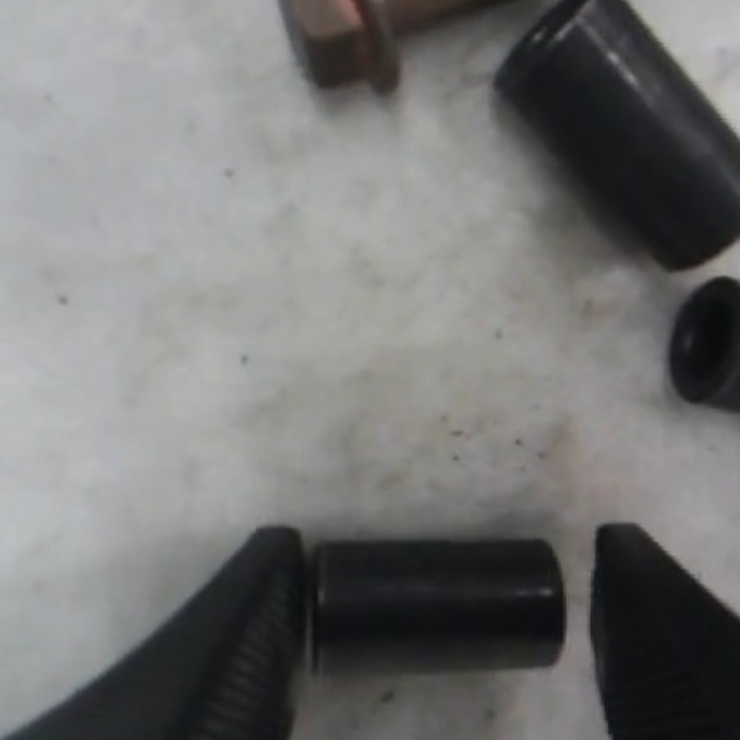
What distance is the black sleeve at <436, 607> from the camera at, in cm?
11.6 centimetres

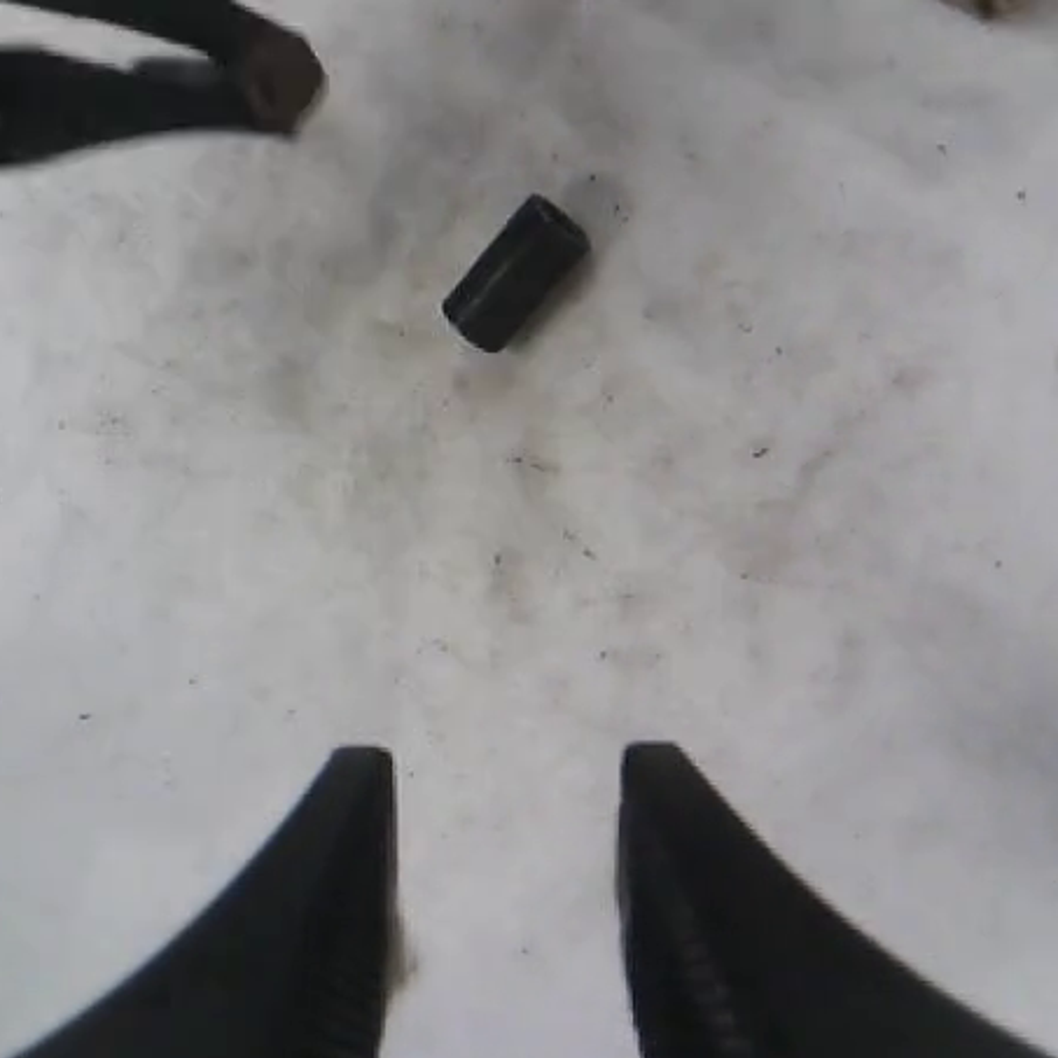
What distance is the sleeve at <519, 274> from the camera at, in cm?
25.8 centimetres

